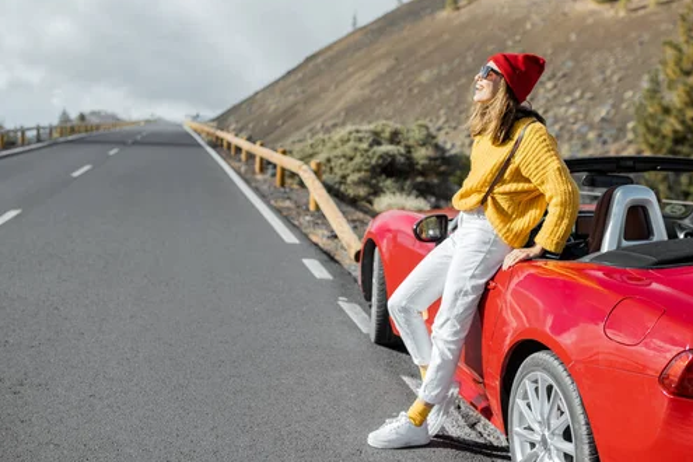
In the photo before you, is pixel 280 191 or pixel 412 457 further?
pixel 280 191

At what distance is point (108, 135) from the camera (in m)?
42.8

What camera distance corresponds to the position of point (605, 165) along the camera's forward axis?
13.0 ft

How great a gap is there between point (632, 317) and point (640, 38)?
4934 cm

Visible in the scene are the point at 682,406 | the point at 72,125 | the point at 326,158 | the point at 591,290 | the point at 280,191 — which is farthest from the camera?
the point at 72,125

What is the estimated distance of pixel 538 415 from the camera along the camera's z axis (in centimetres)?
291

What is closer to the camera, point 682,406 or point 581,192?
point 682,406

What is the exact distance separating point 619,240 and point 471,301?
70cm

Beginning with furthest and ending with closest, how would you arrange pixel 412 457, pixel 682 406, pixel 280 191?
1. pixel 280 191
2. pixel 412 457
3. pixel 682 406

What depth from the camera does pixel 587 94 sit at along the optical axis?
4356cm

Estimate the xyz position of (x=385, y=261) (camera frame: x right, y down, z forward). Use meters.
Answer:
(0.26, 0.20, 4.88)

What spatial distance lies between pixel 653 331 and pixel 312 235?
7.89m

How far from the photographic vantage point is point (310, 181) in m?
10.9

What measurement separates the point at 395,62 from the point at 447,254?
66491mm

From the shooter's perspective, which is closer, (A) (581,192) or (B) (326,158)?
(A) (581,192)

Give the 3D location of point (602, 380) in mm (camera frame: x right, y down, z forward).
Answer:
(848, 494, 2476)

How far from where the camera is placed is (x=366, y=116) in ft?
190

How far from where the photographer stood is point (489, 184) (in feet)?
11.0

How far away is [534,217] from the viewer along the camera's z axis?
133 inches

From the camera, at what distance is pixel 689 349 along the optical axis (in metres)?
2.24

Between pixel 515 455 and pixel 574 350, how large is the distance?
715 millimetres

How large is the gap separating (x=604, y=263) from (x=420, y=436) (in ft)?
4.13

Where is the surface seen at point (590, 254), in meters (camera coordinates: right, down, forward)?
(1.04, 0.10, 3.19)
